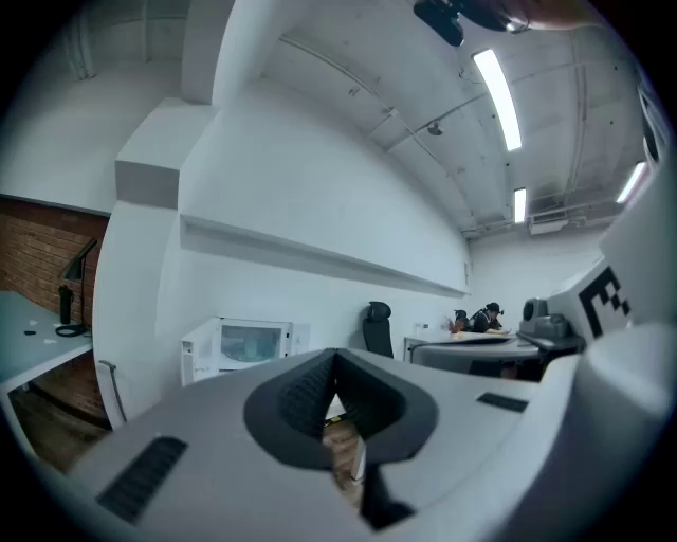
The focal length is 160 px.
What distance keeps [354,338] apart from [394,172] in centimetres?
198.8

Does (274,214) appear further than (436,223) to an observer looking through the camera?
No

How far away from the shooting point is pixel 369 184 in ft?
4.738

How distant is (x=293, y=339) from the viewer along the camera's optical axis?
2.337 feet

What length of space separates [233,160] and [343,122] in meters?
1.330

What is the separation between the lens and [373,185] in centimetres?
148.4

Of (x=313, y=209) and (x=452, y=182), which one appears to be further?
(x=452, y=182)

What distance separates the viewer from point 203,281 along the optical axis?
0.748m

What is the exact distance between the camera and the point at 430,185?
2.340 m

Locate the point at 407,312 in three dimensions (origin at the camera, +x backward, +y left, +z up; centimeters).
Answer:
(-182.6, -84.2, -51.4)

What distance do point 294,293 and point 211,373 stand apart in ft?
2.248

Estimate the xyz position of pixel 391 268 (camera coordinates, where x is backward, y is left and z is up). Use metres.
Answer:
(-1.474, -0.506, 0.023)

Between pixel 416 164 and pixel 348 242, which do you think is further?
pixel 416 164

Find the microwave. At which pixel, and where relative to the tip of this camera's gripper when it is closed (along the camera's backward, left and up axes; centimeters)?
[249, 344], offset (-54.5, 42.9, -29.4)

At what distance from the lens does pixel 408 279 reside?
75.38 inches

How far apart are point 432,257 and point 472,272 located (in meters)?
2.988

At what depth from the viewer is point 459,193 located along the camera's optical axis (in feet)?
7.725

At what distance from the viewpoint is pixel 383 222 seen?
148.3 cm
